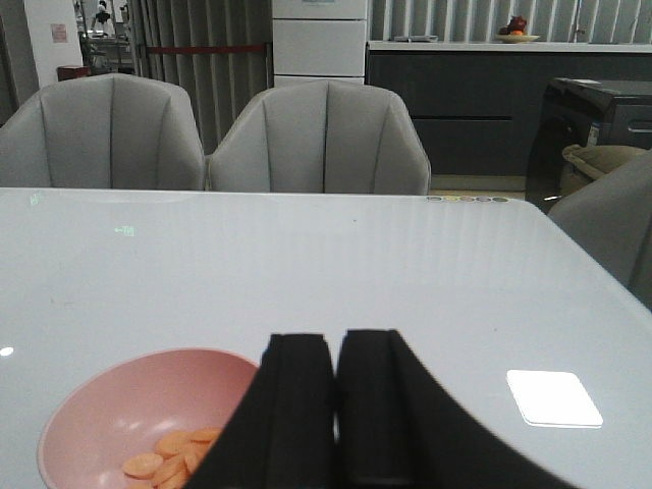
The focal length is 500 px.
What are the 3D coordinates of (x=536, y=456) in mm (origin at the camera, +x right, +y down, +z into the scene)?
(147, 154, 348)

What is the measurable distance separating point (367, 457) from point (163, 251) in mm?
620

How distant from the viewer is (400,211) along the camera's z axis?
0.809 meters

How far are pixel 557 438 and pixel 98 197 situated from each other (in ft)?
2.534

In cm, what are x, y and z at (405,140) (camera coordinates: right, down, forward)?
(17.6, -19.6, 106.3)

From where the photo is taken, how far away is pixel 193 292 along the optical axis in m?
0.557

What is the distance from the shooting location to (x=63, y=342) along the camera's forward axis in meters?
0.467

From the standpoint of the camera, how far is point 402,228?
74.0 cm

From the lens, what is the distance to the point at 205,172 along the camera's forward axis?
108.2 cm

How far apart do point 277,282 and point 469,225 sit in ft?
1.088

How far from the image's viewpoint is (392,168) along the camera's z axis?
1.084 meters

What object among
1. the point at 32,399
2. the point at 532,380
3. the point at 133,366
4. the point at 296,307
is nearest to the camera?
the point at 133,366

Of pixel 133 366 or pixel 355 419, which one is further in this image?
pixel 133 366

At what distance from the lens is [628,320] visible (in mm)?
515

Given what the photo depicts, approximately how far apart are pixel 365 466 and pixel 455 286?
520 millimetres

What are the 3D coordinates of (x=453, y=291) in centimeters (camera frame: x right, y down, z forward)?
(14.7, 6.7, 56.5)

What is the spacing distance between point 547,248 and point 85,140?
1.008 m

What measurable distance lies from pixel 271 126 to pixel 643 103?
4.000 feet

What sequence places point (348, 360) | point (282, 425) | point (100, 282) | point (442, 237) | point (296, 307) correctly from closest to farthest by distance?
point (282, 425) < point (348, 360) < point (296, 307) < point (100, 282) < point (442, 237)

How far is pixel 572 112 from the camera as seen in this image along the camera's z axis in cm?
187.2

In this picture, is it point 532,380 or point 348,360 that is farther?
point 532,380

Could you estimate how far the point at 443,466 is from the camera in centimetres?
6.8

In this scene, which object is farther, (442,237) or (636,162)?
(636,162)
